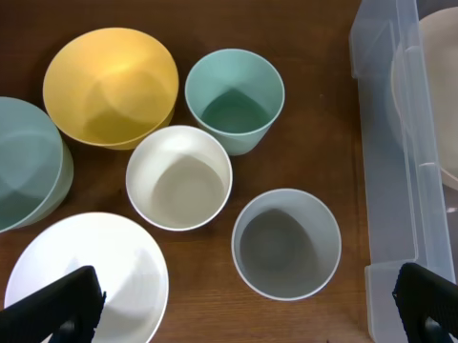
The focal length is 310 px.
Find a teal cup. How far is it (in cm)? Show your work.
Position in the image: (10, 162)
Edge pixels: (9, 98), (9, 229)
Size in the image = 229 - 98 = 131 px
True size ≈ 11.6 cm
Distance = focal length × true size / size in the image = 310 × 11.6 / 131 = 27.5 cm
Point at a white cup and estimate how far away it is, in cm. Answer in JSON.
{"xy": [179, 167], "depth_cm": 29.4}
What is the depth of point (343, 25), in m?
0.371
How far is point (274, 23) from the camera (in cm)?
36.5
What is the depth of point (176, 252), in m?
0.288
